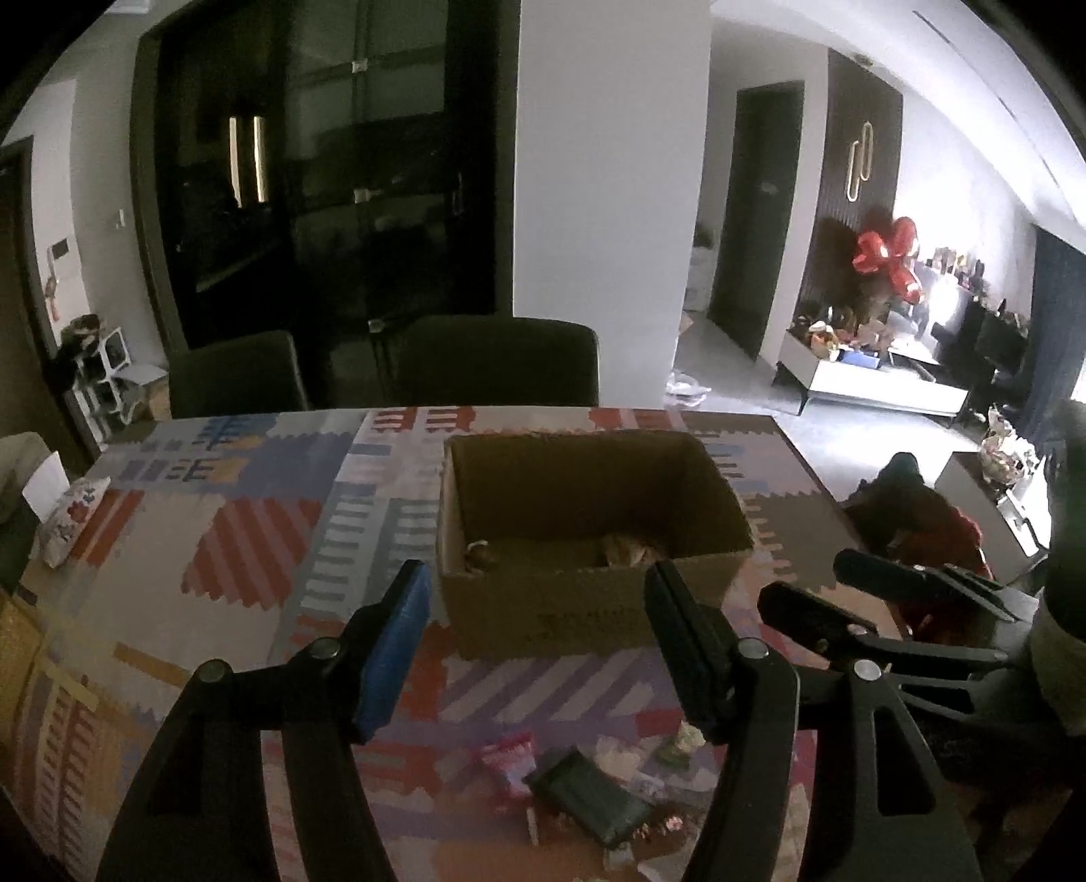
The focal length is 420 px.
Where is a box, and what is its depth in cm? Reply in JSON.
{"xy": [541, 497], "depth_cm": 41.4}
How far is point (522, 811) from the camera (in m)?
0.244
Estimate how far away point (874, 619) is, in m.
0.363
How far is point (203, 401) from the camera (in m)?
0.683
